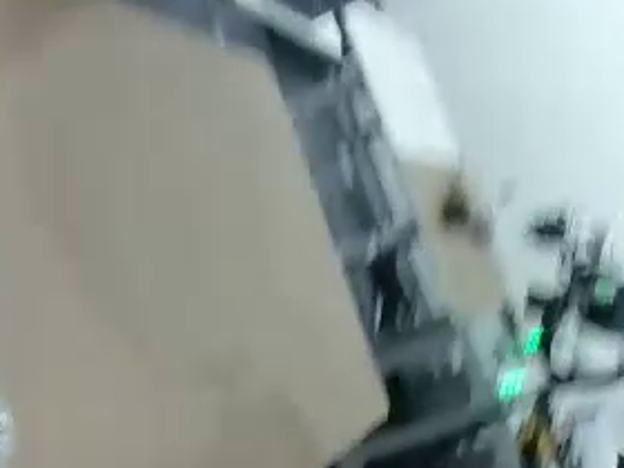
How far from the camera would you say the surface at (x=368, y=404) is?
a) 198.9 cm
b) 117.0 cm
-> b)
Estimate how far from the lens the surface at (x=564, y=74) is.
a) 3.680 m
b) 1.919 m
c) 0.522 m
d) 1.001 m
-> a)
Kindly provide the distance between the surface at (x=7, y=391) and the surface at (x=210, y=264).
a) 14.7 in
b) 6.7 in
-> a)
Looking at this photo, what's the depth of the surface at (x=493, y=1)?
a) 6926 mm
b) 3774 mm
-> b)
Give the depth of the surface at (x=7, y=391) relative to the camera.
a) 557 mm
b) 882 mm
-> a)
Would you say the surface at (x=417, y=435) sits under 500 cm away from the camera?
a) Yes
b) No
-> a)
